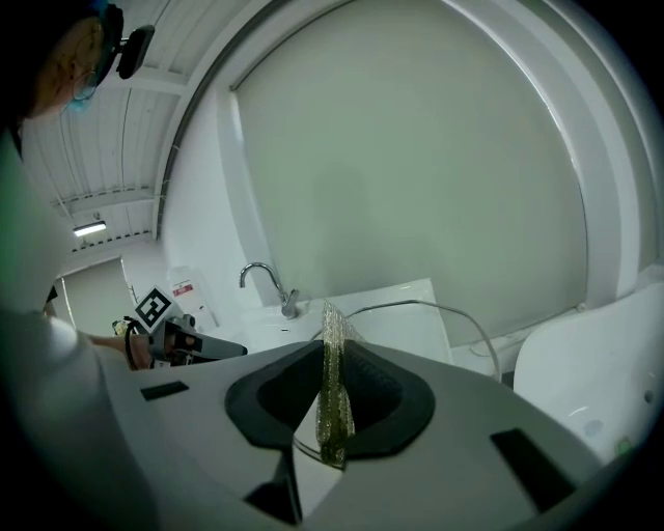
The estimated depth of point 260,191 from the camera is 82cm.
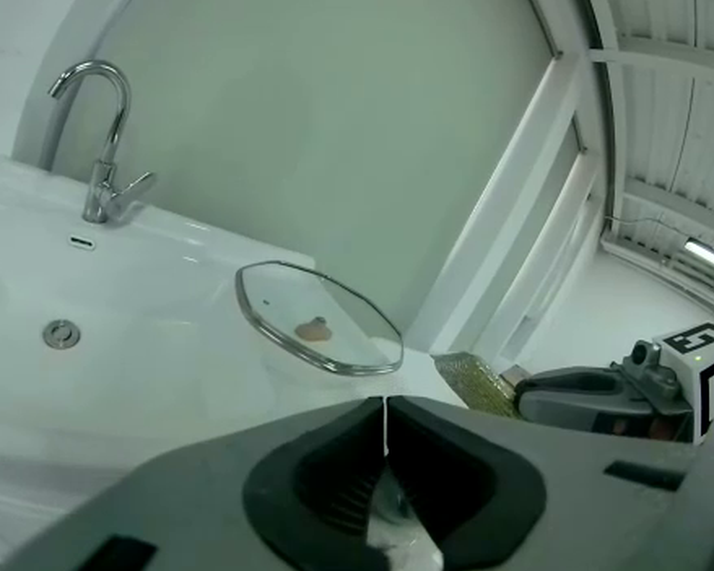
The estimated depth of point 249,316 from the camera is 29cm.
